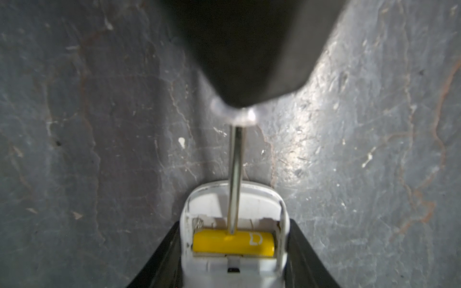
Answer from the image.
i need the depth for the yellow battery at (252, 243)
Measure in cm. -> Roughly 8.3 centimetres.
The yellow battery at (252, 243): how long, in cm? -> It measures roughly 4.2 centimetres.
